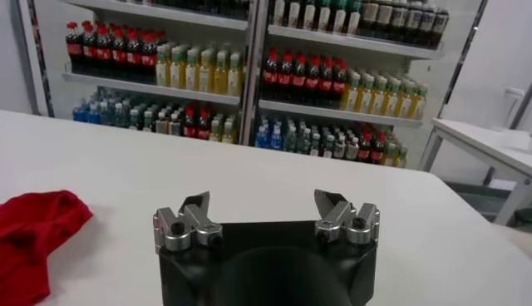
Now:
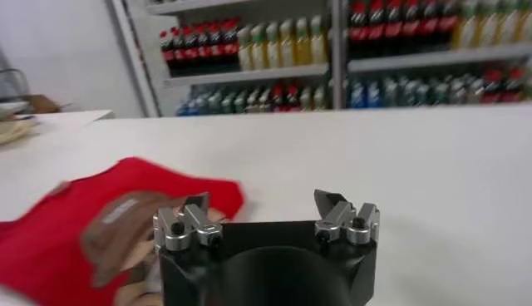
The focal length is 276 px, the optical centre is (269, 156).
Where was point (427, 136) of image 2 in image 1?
[292, 177]
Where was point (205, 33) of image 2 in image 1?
[123, 38]
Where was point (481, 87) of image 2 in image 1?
[358, 143]
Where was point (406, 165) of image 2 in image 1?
[267, 198]
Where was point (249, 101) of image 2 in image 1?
[160, 115]
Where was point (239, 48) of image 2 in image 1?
[157, 62]
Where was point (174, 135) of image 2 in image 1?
[54, 139]
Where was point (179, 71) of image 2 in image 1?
[84, 69]
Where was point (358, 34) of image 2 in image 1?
[270, 77]
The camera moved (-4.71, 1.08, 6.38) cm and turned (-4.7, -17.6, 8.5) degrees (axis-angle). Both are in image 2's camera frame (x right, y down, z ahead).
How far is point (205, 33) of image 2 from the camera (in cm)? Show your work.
Match in image 1: (123, 38)
Lens distortion: small
With the camera's turn undone = (123, 38) rotated by (4.7, 17.6, -8.5) degrees = (200, 41)
Parallax in y = 41 - 33 = 8 px, too small to triangulate
Depth by eye: about 138.0 cm
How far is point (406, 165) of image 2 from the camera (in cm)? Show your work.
Match in image 1: (267, 198)
Lens distortion: small
With the camera's turn undone = (267, 198) rotated by (4.7, 17.6, -8.5) degrees = (359, 170)
Parallax in x = 359 - 406 = -47 px
Pixels from centre = 359 - 269 = 90 px
Depth = (focal length * move right - pixels from centre * move ahead) / parallax = (276 * (-4.71) - 90 * 6.38) / (-47) = (-1299.96 - 574.2) / (-47) = -1874.16 / (-47) = 39.9 cm
